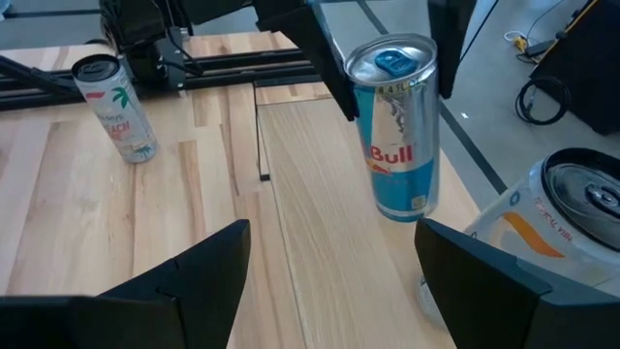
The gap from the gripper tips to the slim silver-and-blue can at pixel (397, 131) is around 10.1 centimetres.
